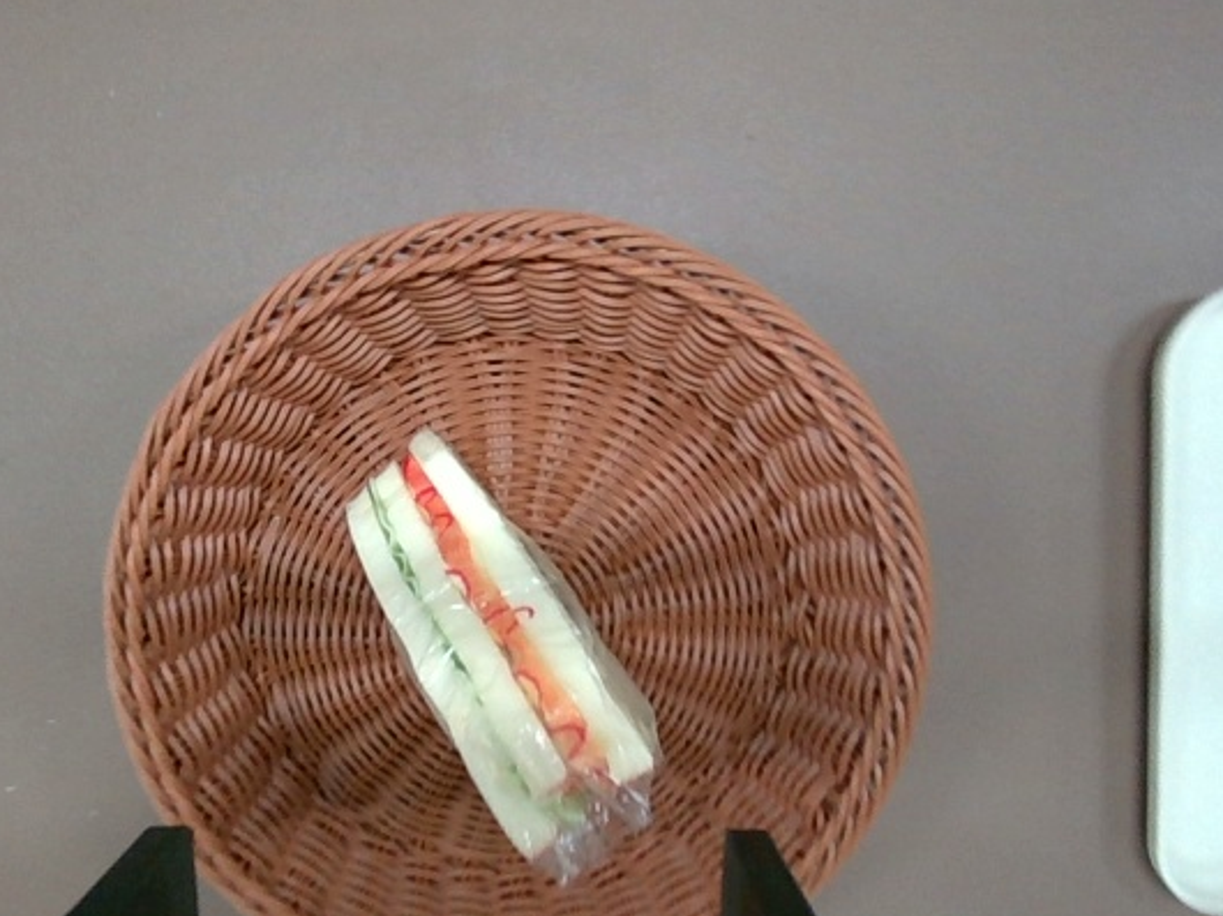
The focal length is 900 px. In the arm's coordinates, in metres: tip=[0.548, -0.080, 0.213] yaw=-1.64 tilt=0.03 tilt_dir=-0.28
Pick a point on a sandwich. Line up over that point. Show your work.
Sandwich: pixel (499, 651)
Going straight down, the gripper lands at: (487, 684)
Offset right in the image ≈ 0.003 m
Offset up in the image ≈ 0.008 m
Image right, in the arm's axes = (cos(yaw), sin(yaw)) = (cos(-1.64), sin(-1.64)) = (-0.069, -0.998)
Image up, in the arm's axes = (-sin(yaw), cos(yaw)) = (0.998, -0.069)
Move = offset right × image right + offset up × image up = 0.003 × (-0.069, -0.998) + 0.008 × (0.998, -0.069) = (0.008, -0.004) m
New position = tip + move = (0.548, -0.080) + (0.008, -0.004) = (0.556, -0.084) m
Distance to move = √(0.008² + (-0.004)²) = 0.009 m
Lined up already (within 0.02 m)? 0.009 < 0.02, so yes
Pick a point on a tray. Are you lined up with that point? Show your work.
Tray: pixel (1208, 596)
Going straight down, the gripper lands at: (487, 684)
Offset right in the image ≈ 0.296 m
Offset up in the image ≈ 0.002 m
Image right, in the arm's axes = (cos(yaw), sin(yaw)) = (cos(-1.64), sin(-1.64)) = (-0.069, -0.998)
Image up, in the arm's axes = (-sin(yaw), cos(yaw)) = (0.998, -0.069)
Move = offset right × image right + offset up × image up = 0.296 × (-0.069, -0.998) + 0.002 × (0.998, -0.069) = (-0.018, -0.296) m
New position = tip + move = (0.548, -0.080) + (-0.018, -0.296) = (0.530, -0.376) m
Distance to move = √((-0.018)² + (-0.296)²) = 0.297 m
Lined up (within 0.02 m)? 0.297 ≥ 0.02, so no
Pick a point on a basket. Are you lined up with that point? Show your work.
Basket: pixel (734, 603)
Going straight down, the gripper lands at: (487, 684)
Offset right in the image ≈ 0.095 m
Offset up in the image ≈ 0.006 m
Image right, in the arm's axes = (cos(yaw), sin(yaw)) = (cos(-1.64), sin(-1.64)) = (-0.069, -0.998)
Image up, in the arm's axes = (-sin(yaw), cos(yaw)) = (0.998, -0.069)
Move = offset right × image right + offset up × image up = 0.095 × (-0.069, -0.998) + 0.006 × (0.998, -0.069) = (-0.001, -0.095) m
New position = tip + move = (0.548, -0.080) + (-0.001, -0.095) = (0.547, -0.175) m
Distance to move = √((-0.001)² + (-0.095)²) = 0.095 m
Lined up (within 0.02 m)? 0.095 ≥ 0.02, so no
